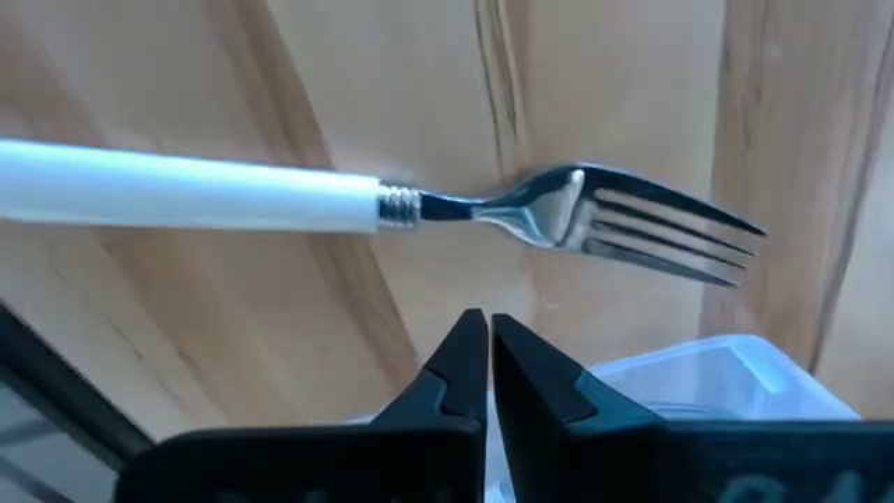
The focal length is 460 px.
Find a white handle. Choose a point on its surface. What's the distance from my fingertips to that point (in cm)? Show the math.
Where the fingertips would meet: pixel (498, 329), depth: about 10.9 cm
White handle: pixel (66, 183), depth: about 8.8 cm
Forward = object depth - fingertip depth = 8.8 - 10.9 = -2.1 cm
Right of the fingertips: about -8.6 cm
Down from the fingertips: about -3.2 cm
Total distance = sqrt(forward^2 + right^2 + down^2) = sqrt((-2.1)^2 + (-8.6)^2 + (-3.2)^2) = 9.4 cm
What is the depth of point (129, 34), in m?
0.083
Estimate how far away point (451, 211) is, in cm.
10.6
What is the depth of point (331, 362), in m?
0.134
